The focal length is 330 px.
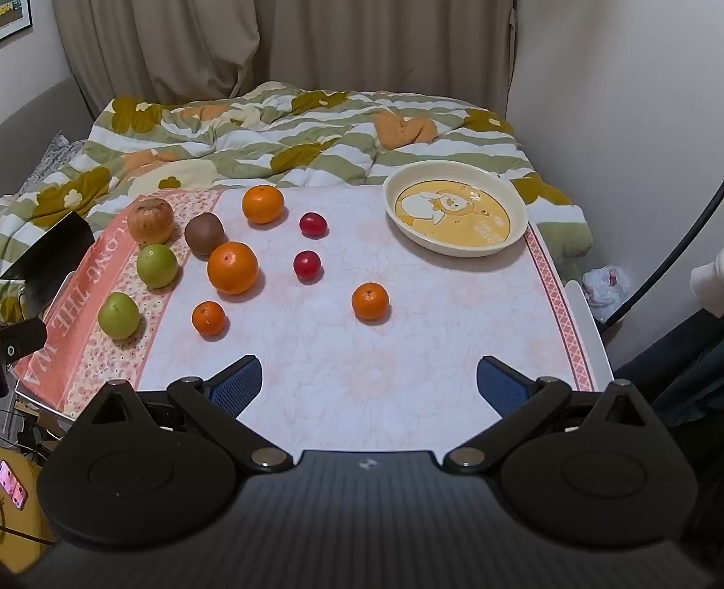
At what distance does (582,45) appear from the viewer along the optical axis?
0.68m

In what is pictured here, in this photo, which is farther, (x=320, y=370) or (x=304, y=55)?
(x=304, y=55)

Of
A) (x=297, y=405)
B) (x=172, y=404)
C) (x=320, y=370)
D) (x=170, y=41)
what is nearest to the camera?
(x=172, y=404)

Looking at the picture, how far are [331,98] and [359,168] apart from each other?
0.62 meters

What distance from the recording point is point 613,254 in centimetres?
74.5

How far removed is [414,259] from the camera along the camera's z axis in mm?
403

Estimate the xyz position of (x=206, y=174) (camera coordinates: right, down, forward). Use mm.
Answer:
(-446, -292, 838)

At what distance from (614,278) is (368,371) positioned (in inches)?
30.03

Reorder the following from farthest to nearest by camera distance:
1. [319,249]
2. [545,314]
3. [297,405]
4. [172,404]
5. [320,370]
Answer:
[319,249] → [545,314] → [320,370] → [297,405] → [172,404]

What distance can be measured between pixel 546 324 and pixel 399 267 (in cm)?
18.4

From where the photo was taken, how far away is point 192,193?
500 mm

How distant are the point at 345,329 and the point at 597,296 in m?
0.71

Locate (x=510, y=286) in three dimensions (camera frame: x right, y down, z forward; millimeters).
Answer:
(170, 8, 375)

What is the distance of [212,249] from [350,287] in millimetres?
181

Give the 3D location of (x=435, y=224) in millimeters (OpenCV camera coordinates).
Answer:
(90, -72, 437)

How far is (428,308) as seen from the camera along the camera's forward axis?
0.36m

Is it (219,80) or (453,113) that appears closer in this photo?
(453,113)

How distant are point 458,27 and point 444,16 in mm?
85

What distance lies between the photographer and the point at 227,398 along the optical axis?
100 mm

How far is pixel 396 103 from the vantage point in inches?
47.16

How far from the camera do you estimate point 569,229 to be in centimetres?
60.3

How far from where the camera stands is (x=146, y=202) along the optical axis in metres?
0.39

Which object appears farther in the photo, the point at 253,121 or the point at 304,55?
the point at 304,55
